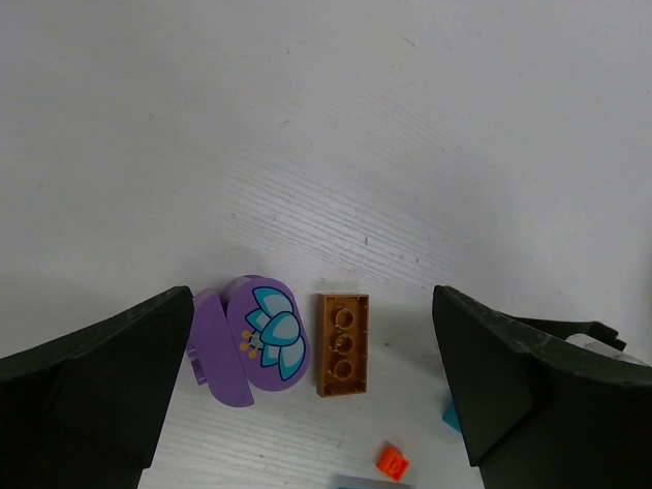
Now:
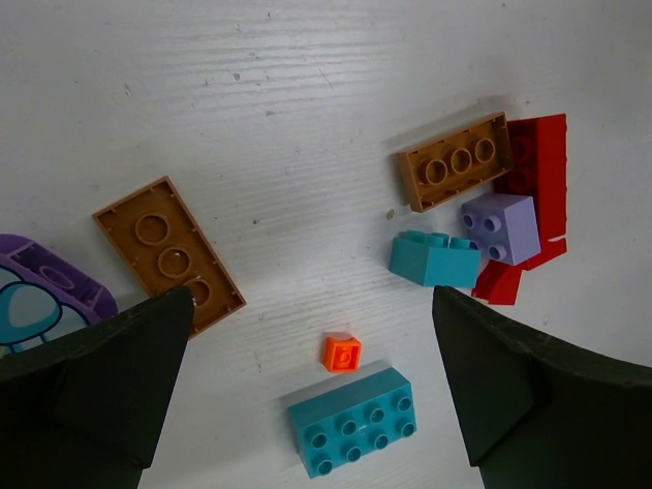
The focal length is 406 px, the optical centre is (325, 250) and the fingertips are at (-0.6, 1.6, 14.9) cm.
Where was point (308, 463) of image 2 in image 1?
out of view
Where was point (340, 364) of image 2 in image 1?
[391, 470]
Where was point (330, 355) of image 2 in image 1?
[386, 459]
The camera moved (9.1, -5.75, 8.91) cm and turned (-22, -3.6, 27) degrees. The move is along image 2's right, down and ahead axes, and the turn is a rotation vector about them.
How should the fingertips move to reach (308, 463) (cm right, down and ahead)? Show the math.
In image 1: out of view, so can't triangulate
Depth ≈ 19.8 cm
Right of the camera = (x − centre x) × depth ÷ focal length = (308 − 325) × 19.8 ÷ 406 = -0.8 cm
Down from the camera = (y − centre y) × depth ÷ focal length = (463 − 250) × 19.8 ÷ 406 = 10.4 cm
Offset = (right, down, depth) − fingertips = (-0.8, 10.4, 19.8) − (-0.6, 1.6, 14.9) = (-0.2, 8.8, 4.9) cm
Would the fingertips close on that exact spot? no
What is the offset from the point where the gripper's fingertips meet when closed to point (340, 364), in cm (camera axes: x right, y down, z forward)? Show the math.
In image 1: (391, 470)
Lens distortion: small
With the camera's turn undone = (391, 470) rotated by (22, 3.6, -27) degrees = (460, 250)
Parallax in x = 460 − 340 = 120 px
Pixels from centre = 460 − 325 = 135 px
Depth = (focal length × move right − pixels from centre × move ahead) ÷ parallax = (406 × 9.1 − 135 × 8.91) ÷ 120 = (3694.6 − 1202.85) ÷ 120 = 2491.75 ÷ 120 = 20.8 cm
Right of the camera = (x − centre x) × depth ÷ focal length = (340 − 325) × 20.8 ÷ 406 = 0.8 cm
Down from the camera = (y − centre y) × depth ÷ focal length = (364 − 250) × 20.8 ÷ 406 = 5.8 cm
Offset = (right, down, depth) − fingertips = (0.8, 5.8, 20.8) − (-0.6, 1.6, 14.9) = (1.4, 4.2, 5.9) cm
Would the fingertips close on that exact spot? no
